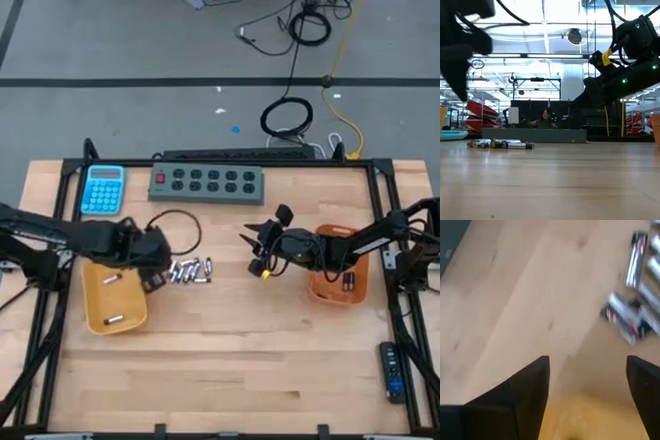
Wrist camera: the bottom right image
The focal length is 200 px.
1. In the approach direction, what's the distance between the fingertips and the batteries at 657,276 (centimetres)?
~8.7 cm
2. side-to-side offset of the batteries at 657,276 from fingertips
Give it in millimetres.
66 mm to the right
